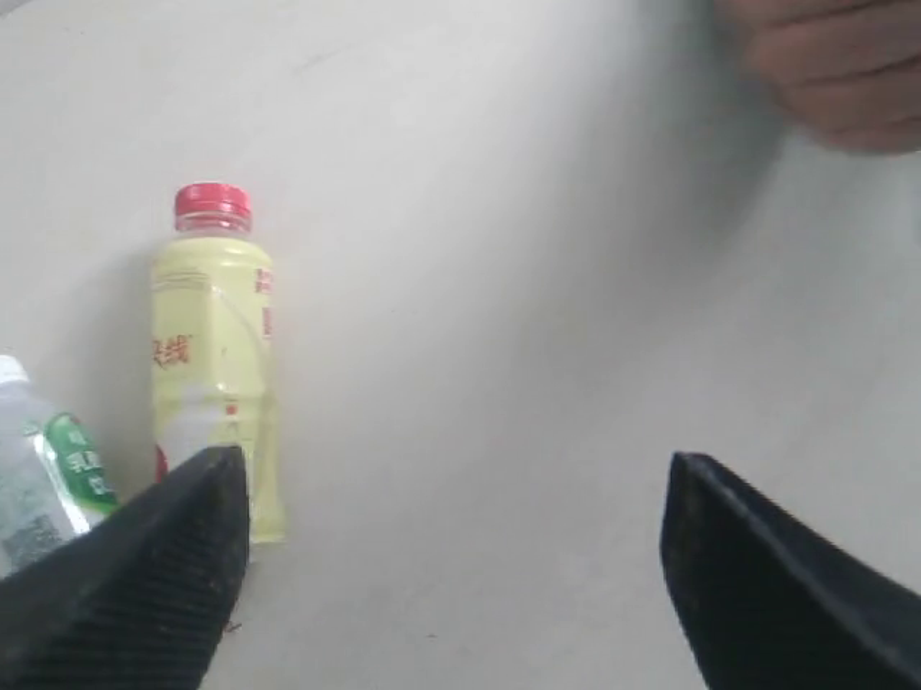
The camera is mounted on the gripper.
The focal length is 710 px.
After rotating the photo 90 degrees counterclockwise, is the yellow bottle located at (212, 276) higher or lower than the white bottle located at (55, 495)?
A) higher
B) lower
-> A
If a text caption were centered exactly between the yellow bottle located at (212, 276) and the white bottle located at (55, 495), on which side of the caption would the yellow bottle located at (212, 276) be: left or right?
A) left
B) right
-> B
